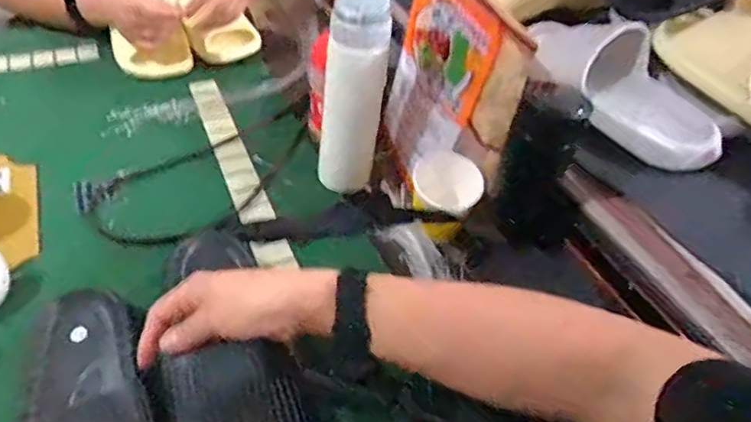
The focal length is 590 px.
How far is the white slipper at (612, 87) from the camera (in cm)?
67.6
